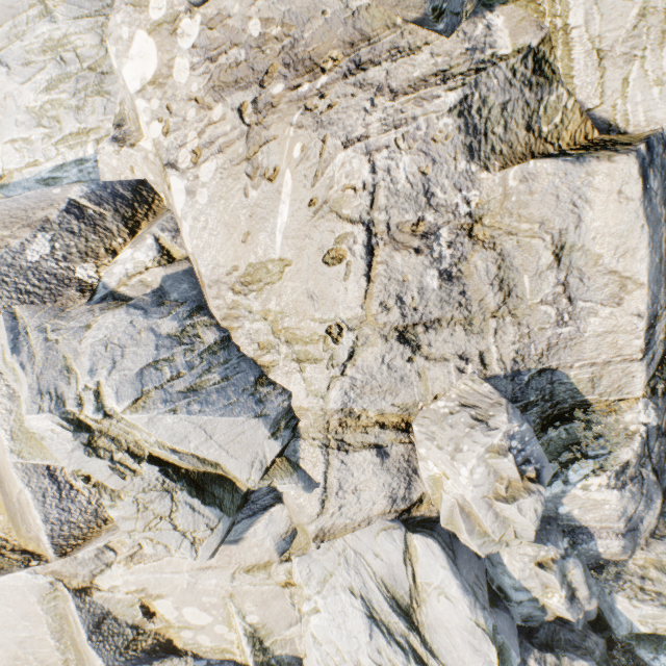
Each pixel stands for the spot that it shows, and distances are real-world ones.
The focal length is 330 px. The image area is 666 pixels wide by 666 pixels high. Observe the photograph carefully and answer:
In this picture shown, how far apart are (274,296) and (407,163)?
354 centimetres

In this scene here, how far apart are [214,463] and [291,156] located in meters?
6.47

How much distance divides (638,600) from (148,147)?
16.3 metres

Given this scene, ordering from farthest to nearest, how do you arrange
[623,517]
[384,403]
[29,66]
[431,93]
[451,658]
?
[29,66], [623,517], [451,658], [384,403], [431,93]

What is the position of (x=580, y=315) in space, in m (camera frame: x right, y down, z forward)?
(5.18, -0.36, 6.98)

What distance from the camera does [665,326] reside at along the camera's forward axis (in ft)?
24.8

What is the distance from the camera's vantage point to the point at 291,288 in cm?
677

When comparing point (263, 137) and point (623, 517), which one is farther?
point (623, 517)

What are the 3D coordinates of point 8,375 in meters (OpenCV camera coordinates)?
(-6.53, 0.85, 6.71)

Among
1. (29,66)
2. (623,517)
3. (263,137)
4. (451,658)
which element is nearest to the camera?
(263,137)

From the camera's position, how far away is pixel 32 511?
795 centimetres

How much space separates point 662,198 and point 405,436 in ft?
22.4

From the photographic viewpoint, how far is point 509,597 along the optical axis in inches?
346

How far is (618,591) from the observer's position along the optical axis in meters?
8.97

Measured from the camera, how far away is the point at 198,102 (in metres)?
6.50

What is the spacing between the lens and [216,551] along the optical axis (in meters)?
8.26

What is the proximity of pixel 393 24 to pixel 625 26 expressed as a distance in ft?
11.9

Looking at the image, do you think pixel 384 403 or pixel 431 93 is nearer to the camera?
pixel 431 93

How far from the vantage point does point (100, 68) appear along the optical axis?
30.7ft

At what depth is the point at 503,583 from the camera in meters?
8.66

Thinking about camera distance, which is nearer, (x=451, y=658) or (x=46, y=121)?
(x=451, y=658)

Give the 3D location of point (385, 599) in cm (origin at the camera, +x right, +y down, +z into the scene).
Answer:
(127, 644, 803)

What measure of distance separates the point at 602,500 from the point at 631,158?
7671 mm
